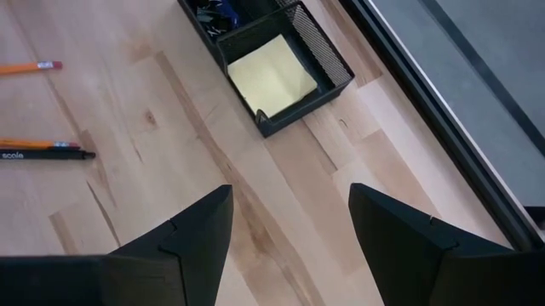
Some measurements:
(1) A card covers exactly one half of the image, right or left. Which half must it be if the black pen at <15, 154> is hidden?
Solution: Left
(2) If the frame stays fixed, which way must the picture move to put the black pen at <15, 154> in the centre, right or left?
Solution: Right
